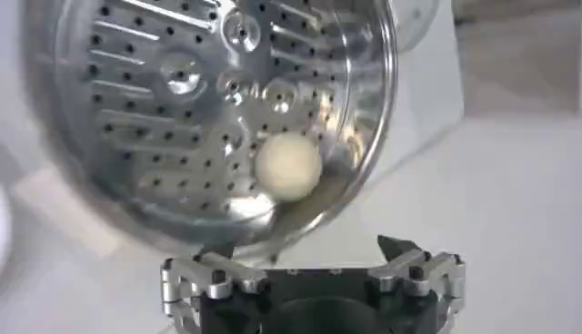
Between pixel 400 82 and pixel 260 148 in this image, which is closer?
pixel 260 148

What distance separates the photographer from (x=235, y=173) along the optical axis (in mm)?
321

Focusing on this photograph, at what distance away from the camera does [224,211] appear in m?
0.321

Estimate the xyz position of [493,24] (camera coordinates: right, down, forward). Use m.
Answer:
(0.786, -0.585, 1.177)

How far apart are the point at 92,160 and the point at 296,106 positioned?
201 millimetres

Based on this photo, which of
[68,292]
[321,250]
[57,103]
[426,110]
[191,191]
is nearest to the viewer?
[57,103]

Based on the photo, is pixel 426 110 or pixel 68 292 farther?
pixel 426 110

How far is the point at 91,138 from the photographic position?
0.245 metres

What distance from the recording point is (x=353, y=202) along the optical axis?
0.603 meters

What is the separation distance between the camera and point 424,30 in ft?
1.947

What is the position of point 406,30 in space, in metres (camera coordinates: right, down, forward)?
(0.213, -0.273, 0.572)

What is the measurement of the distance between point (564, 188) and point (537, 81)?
1.397 feet

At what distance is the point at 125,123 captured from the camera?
0.845 feet

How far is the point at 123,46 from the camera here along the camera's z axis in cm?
24.3

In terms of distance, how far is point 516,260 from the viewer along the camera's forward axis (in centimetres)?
39.0

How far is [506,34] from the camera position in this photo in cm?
102.6

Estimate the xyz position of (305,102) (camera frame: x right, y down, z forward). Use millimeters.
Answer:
(12, -79, 337)

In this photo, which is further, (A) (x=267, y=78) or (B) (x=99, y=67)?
(A) (x=267, y=78)

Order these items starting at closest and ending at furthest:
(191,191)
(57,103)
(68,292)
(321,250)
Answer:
(57,103) < (191,191) < (68,292) < (321,250)

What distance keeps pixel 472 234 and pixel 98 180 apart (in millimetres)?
479

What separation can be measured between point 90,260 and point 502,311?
0.517 meters

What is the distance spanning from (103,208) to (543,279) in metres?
0.470

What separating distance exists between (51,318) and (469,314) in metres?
0.526
